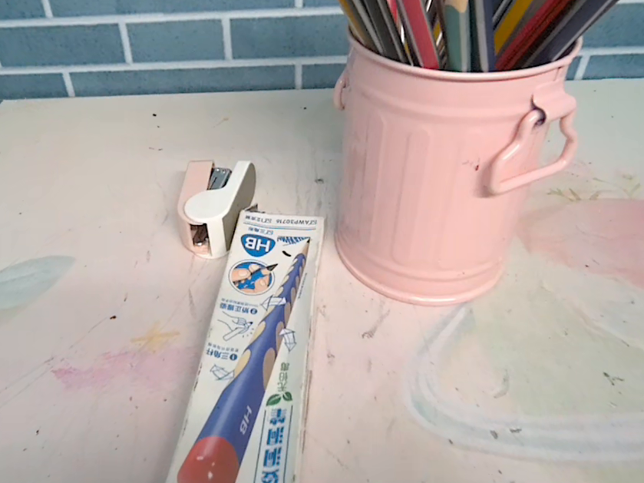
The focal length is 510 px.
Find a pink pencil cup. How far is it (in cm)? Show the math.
Location: (443, 135)
Edge pixels: (343, 172), (545, 176)
Apparent size = √((545 - 343)² + (176 - 172)²) = 202 px
True size ≈ 8.4 cm
Depth = focal length · true size / apparent size = 510 · 8.4 / 202 = 21.2 cm
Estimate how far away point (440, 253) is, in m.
0.232
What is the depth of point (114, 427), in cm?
21.5
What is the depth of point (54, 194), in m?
0.347
